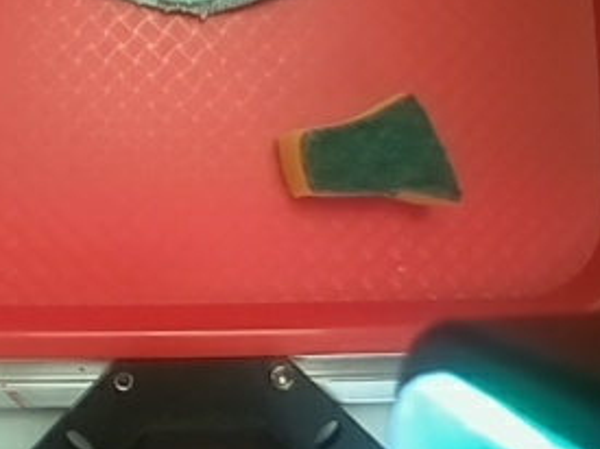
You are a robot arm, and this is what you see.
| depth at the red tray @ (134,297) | 279 mm. |
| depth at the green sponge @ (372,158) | 270 mm. |
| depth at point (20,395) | 270 mm. |
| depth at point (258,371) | 276 mm. |
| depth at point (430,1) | 304 mm. |
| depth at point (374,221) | 301 mm. |
